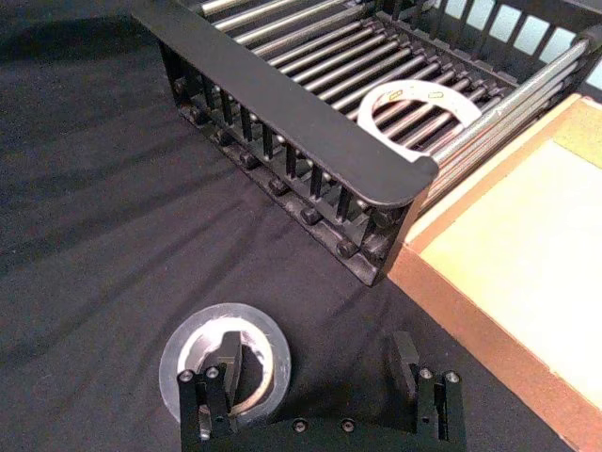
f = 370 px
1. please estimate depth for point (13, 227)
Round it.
23cm
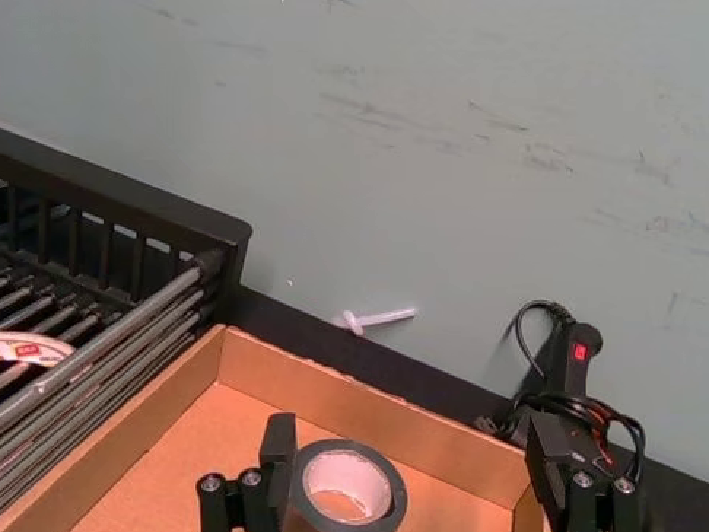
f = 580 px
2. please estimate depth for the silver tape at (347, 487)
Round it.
30cm
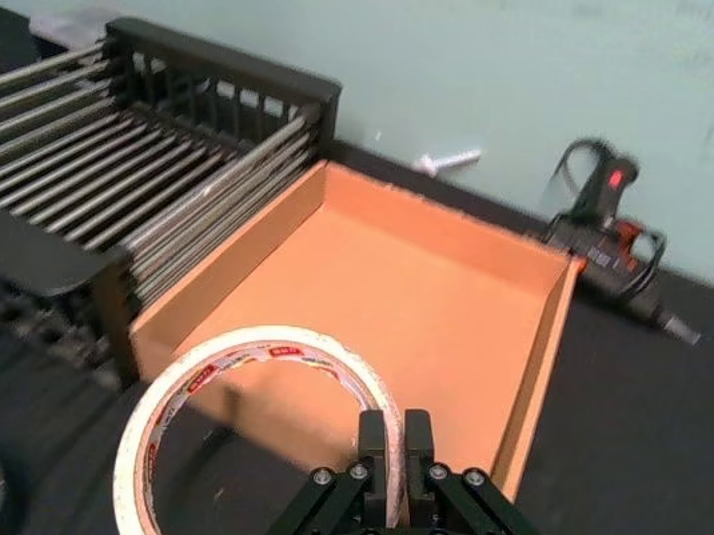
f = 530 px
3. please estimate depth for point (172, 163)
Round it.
44cm
